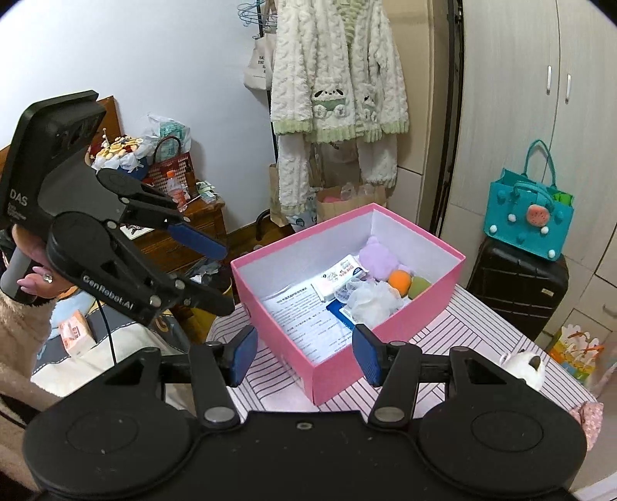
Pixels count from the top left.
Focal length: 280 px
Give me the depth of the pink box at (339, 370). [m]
0.306 meters
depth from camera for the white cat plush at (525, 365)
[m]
0.273 meters
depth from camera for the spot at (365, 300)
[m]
0.388 meters
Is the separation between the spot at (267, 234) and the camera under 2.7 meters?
yes
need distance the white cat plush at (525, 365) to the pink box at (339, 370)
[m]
0.248 meters
